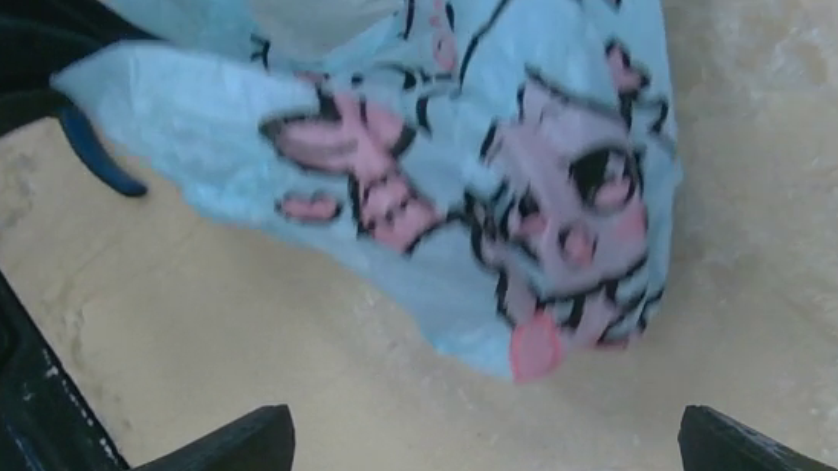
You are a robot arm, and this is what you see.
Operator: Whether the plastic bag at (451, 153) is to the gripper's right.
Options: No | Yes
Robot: No
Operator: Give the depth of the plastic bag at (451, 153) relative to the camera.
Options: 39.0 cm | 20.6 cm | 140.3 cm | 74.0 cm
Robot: 20.6 cm
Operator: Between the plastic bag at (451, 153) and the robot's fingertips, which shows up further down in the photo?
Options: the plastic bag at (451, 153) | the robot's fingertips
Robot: the robot's fingertips
